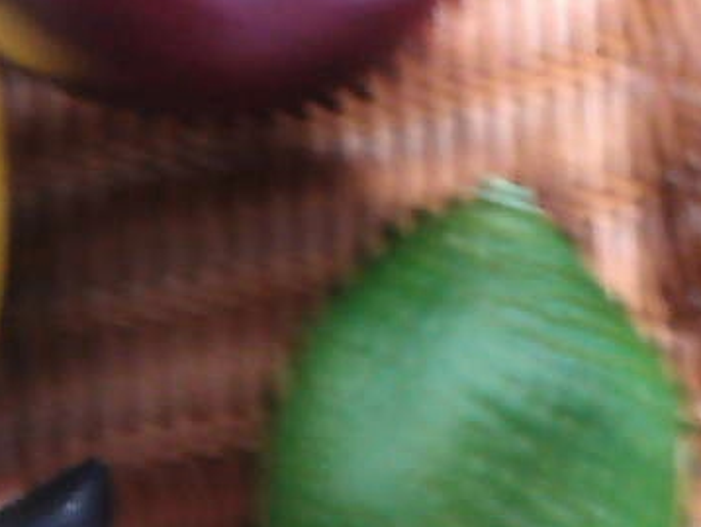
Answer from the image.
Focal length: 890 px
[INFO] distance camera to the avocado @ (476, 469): 10.0 cm
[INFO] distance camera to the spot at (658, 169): 14.4 cm
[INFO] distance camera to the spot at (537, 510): 9.9 cm
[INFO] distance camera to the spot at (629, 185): 14.7 cm
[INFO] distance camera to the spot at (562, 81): 14.6 cm
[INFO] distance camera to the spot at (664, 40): 13.9 cm
